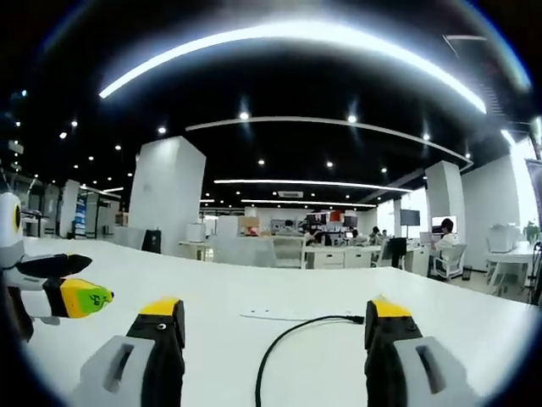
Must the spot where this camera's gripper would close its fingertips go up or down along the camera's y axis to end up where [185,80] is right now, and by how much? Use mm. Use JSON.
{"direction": "up", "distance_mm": 2070}

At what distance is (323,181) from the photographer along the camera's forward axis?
5.281m

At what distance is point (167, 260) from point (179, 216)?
86.50 inches

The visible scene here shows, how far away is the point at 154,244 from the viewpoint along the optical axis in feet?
7.610

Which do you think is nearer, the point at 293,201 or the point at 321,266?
the point at 321,266

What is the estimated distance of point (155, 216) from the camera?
2513mm

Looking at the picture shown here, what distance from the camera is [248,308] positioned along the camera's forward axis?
0.429m

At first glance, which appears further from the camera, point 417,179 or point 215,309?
point 417,179

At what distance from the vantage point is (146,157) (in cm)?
266.6

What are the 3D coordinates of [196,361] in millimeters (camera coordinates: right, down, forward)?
(-114, 219, 185)

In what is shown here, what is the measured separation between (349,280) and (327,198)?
500.9 centimetres

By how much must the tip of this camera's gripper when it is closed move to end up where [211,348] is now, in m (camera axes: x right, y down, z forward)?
(-0.115, 0.169, 0.101)

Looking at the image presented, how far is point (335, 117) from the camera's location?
2.711 meters

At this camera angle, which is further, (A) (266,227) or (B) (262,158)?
(A) (266,227)

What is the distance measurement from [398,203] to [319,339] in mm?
6751

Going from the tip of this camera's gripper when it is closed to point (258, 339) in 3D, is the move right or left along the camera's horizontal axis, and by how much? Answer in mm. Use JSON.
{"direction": "left", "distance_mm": 37}

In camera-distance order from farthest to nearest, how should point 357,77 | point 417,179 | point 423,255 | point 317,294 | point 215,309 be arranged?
point 417,179 > point 423,255 > point 357,77 > point 317,294 > point 215,309

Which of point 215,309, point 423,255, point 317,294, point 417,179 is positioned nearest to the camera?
point 215,309

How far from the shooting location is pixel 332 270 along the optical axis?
95.7 centimetres

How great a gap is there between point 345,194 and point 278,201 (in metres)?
2.155

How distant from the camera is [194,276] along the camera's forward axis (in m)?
0.679

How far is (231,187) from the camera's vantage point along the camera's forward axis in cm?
551.6

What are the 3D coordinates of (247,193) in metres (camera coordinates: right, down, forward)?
(-0.766, -0.679, 5.447)

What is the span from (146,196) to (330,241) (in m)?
3.817

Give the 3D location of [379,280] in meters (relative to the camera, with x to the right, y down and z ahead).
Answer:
(0.489, 0.293, 0.678)

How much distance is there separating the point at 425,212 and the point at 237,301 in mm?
6658

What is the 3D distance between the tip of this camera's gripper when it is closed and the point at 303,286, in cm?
59.0
